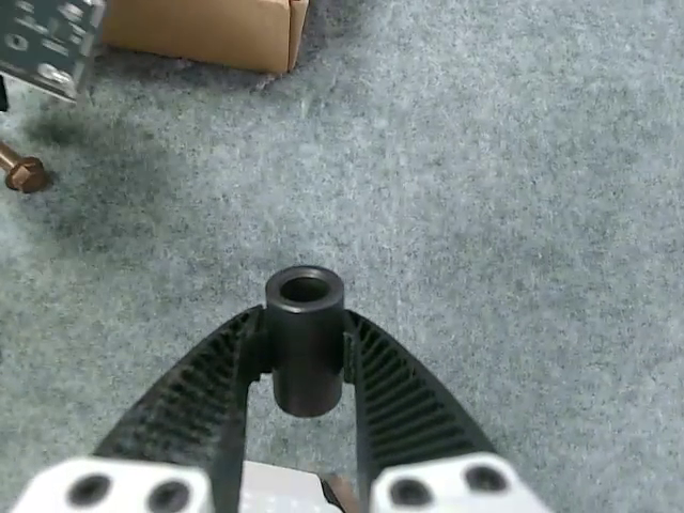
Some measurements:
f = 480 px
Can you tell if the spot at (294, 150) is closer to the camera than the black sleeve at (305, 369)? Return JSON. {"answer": false}
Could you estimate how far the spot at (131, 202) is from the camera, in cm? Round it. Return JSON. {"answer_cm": 27}
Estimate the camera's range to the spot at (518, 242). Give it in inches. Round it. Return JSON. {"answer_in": 11}
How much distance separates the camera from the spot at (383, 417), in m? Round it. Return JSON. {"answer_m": 0.10}
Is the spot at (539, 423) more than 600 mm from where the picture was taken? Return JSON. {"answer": false}
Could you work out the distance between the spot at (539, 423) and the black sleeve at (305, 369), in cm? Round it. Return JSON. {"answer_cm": 20}
